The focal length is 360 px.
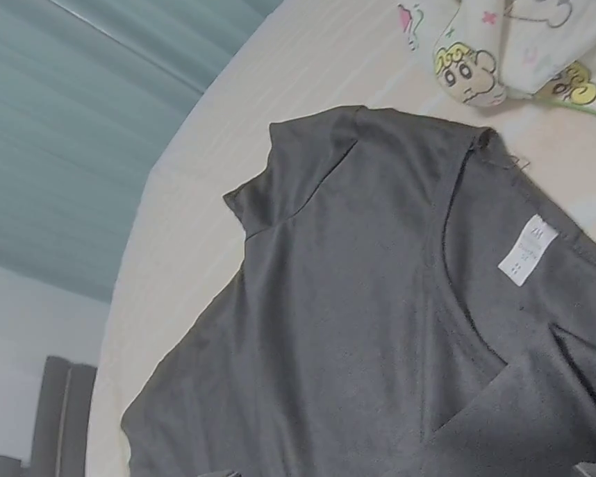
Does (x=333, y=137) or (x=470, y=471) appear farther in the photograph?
(x=333, y=137)

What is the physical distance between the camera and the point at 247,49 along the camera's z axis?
105.2 centimetres

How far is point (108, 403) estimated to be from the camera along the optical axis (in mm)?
696

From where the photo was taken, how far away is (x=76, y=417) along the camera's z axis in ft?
6.044

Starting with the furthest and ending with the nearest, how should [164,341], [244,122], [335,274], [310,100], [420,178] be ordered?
1. [244,122]
2. [164,341]
3. [310,100]
4. [335,274]
5. [420,178]

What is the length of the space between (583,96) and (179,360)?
0.442m

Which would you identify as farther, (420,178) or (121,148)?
(121,148)

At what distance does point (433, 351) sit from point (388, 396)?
0.123 feet

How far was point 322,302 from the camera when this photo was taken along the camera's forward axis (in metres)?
0.252

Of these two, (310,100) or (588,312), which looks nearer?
(588,312)

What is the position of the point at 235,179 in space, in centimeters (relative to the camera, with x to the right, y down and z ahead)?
(-9.0, -8.3, 52.4)

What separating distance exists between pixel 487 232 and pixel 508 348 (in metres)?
0.066

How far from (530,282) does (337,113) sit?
245 millimetres

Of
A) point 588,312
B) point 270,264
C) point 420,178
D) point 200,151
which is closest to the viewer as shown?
point 588,312

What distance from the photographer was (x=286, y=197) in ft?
1.193

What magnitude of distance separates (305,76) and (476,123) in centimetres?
34.3

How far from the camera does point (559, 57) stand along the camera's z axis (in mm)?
143

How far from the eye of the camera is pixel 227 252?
17.03 inches

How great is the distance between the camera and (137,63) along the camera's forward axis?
149.6 centimetres

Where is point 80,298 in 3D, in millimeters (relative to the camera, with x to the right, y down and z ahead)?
(-1521, 357, 2387)

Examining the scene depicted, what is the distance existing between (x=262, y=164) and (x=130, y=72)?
4.658 feet

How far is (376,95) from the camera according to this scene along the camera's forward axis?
326 millimetres

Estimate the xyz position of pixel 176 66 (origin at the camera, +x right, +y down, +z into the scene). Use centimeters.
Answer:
(-54.1, -73.6, 152.6)
